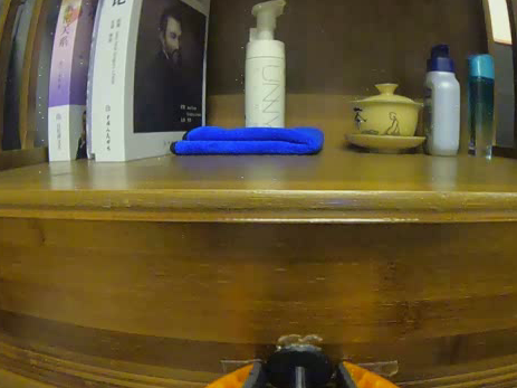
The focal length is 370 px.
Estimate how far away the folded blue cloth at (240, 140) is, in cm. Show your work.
Physical size: about 13.8 cm
Edges: (178, 141), (323, 140)
Size in pixels = sqrt((323 - 178)^2 + (141 - 140)^2) = 145 px
Distance from the camera = focal length * physical size / size in pixels = 370 * 13.8 / 145 = 35.2 cm
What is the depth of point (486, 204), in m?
0.13
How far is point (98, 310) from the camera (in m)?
0.15
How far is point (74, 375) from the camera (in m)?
0.16
